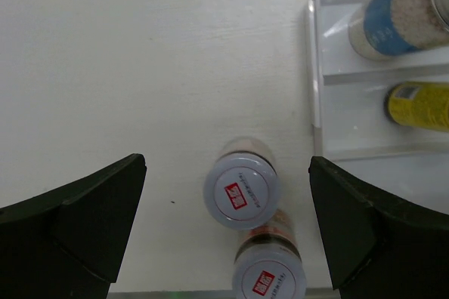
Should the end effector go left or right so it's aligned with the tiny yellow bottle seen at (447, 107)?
right
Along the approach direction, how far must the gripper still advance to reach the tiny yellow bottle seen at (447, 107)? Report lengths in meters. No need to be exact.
0.06
